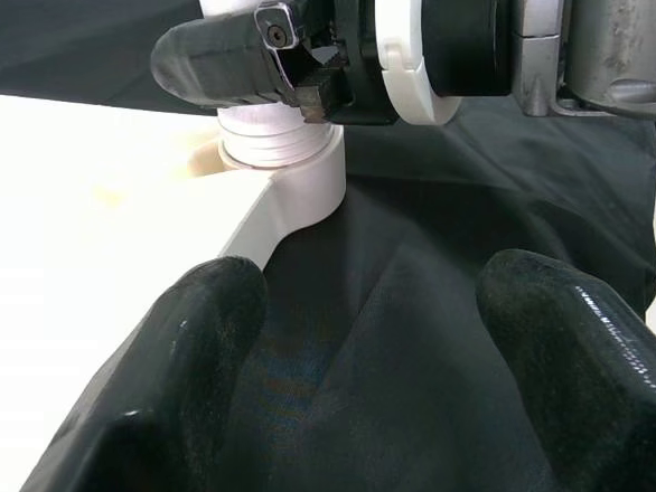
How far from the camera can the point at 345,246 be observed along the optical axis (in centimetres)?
17.2

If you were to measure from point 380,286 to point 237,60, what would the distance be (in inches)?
3.42

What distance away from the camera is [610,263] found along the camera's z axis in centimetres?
17.0

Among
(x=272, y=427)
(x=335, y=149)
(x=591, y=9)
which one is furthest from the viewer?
(x=335, y=149)

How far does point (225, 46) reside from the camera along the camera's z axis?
0.422 feet

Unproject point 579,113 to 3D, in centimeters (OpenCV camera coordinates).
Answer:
(6.8, -3.6, 12.0)

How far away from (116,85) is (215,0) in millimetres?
172

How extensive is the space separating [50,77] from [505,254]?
0.32 meters

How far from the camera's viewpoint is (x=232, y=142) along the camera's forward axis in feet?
0.55

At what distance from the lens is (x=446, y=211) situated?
0.18m

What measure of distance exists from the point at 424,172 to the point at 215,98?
0.10 m

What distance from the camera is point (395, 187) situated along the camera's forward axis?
0.20 meters

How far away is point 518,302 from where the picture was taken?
0.08 meters

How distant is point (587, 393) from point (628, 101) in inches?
3.08

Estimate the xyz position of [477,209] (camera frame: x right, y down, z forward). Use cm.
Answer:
(6.1, -1.5, 18.4)

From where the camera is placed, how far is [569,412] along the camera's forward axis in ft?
0.22

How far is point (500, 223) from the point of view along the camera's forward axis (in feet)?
0.59

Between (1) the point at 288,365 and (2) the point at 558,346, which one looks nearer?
(2) the point at 558,346

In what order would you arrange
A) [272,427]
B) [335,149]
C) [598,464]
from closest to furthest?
[598,464]
[272,427]
[335,149]

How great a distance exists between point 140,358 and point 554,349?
0.205 ft

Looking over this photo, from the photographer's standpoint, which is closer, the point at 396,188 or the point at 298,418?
the point at 298,418

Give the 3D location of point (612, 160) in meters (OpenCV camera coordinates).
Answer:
(0.133, -0.040, 0.207)

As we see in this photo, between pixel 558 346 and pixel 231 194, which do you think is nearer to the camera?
pixel 558 346
